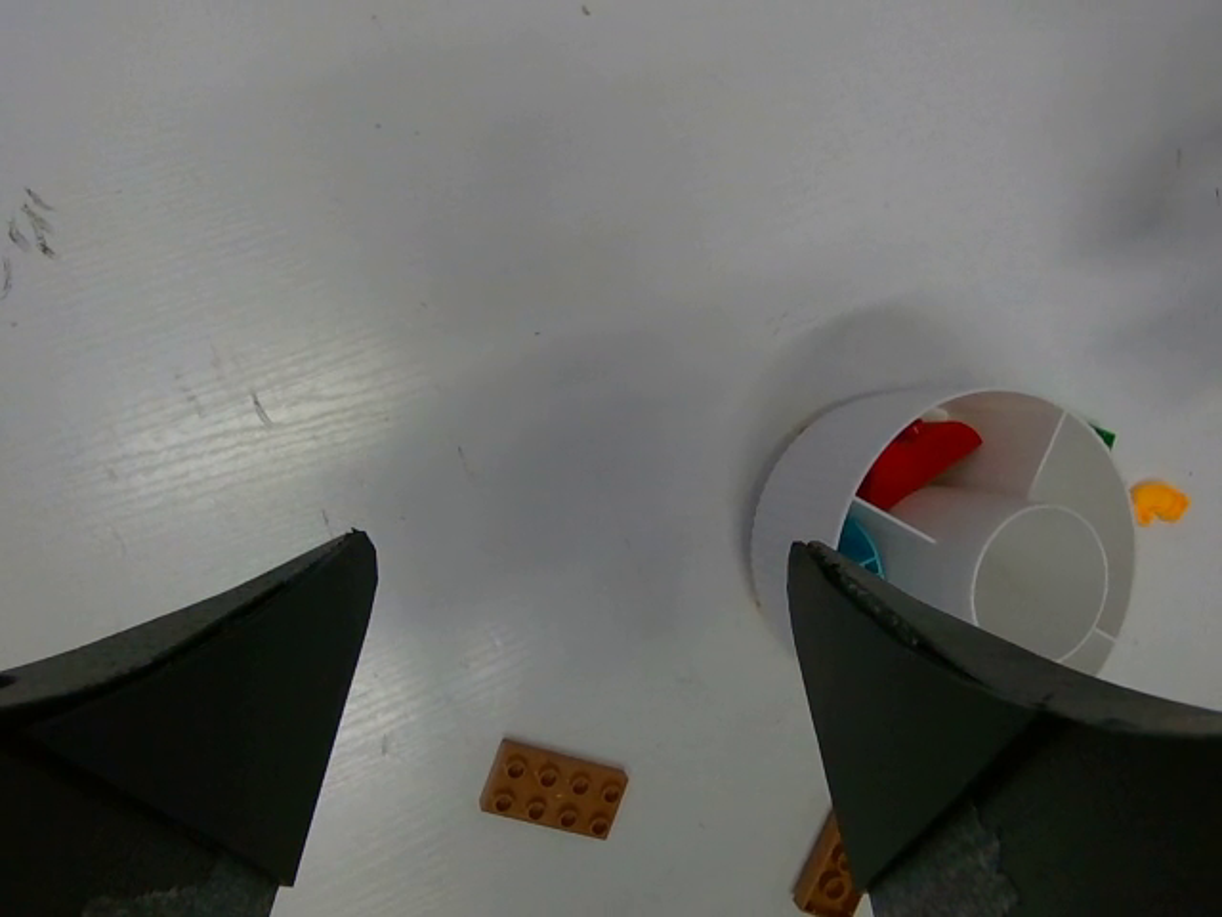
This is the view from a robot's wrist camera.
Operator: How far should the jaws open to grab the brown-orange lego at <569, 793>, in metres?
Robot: 0.033 m
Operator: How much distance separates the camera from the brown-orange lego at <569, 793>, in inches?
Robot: 13.8 in
